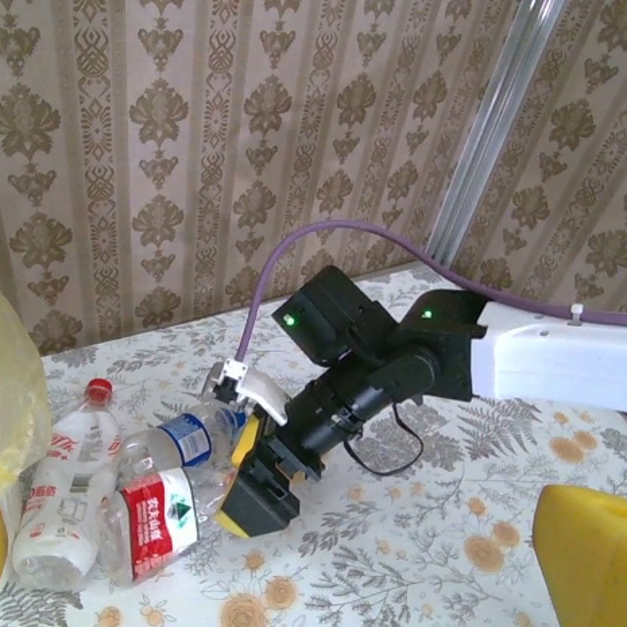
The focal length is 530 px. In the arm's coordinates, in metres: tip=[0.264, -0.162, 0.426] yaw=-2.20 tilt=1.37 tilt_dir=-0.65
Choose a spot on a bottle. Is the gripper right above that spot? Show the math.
Bottle: pixel (54, 552)
Where the gripper would land: below the image
Gap right in the image ≈ -0.130 m
Gap up in the image ≈ 0.173 m
Image right, in the arm's axes = (cos(yaw), sin(yaw)) = (cos(-2.20), sin(-2.20)) = (-0.589, -0.808)
Image up, in the arm's axes = (-sin(yaw), cos(yaw)) = (0.808, -0.589)
Move = gap right × image right + gap up × image up = -0.130 × (-0.589, -0.808) + 0.173 × (0.808, -0.589) = (0.216, 0.003) m
Target = tip + move = (0.264, -0.162) + (0.216, 0.003) = (0.480, -0.159) m
Distance to move = √(0.216² + 0.003²) = 0.216 m
Lined up (within 0.02 m)? 0.216 ≥ 0.02, so no
